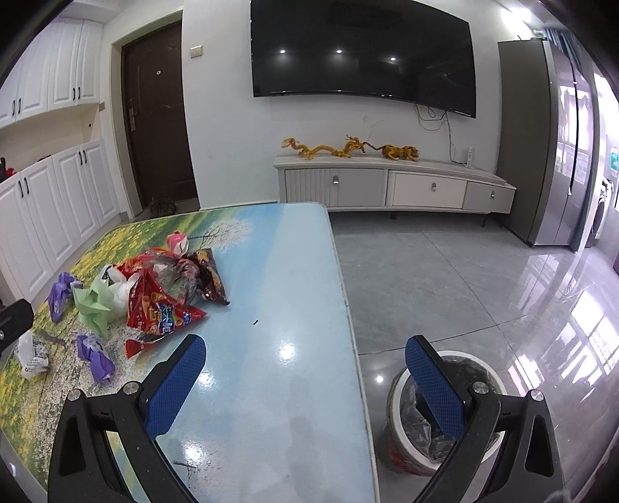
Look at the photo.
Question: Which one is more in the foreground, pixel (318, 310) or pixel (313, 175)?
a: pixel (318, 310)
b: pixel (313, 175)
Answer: a

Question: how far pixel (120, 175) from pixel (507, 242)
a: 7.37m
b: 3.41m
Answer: b

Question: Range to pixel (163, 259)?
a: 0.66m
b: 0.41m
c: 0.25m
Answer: c

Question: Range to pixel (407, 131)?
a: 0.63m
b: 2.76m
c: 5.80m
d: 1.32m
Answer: d

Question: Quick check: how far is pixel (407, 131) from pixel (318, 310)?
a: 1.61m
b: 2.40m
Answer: a

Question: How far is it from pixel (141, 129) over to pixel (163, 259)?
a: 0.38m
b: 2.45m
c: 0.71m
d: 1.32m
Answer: b

